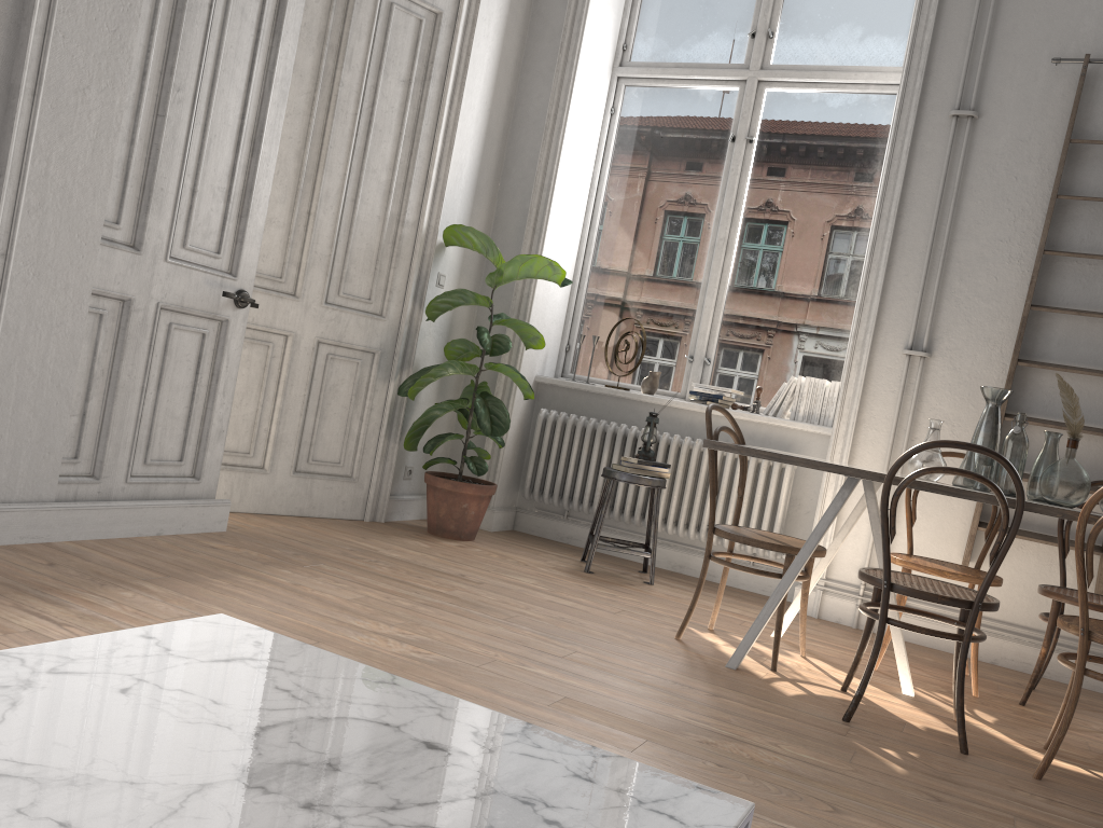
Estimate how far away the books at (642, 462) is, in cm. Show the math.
Endpoints: (620, 460), (670, 465)
True size ≈ 26.1 cm
Apparent size = √((670 - 620)² + (465 - 460)²) = 50 px
Focal length ≈ 960 px
Distance = focal length · true size / apparent size = 960 · 26.1 / 50 = 501.1 cm
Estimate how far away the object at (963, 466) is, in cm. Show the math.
Endpoints: (969, 450), (963, 487)
True size ≈ 13.6 cm
Apparent size = √((969 - 963)² + (487 - 450)²) = 37 px
Distance = focal length · true size / apparent size = 960 · 13.6 / 37 = 352.9 cm
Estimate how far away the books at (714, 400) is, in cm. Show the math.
Endpoints: (690, 398), (733, 401)
True size ≈ 23.8 cm
Apparent size = √((733 - 690)² + (401 - 398)²) = 43 px
Distance = focal length · true size / apparent size = 960 · 23.8 / 43 = 531.3 cm
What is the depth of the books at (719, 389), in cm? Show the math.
Endpoints: (689, 389), (742, 392)
True size ≈ 29.5 cm
Apparent size = √((742 - 689)² + (392 - 389)²) = 53 px
Distance = focal length · true size / apparent size = 960 · 29.5 / 53 = 534.3 cm
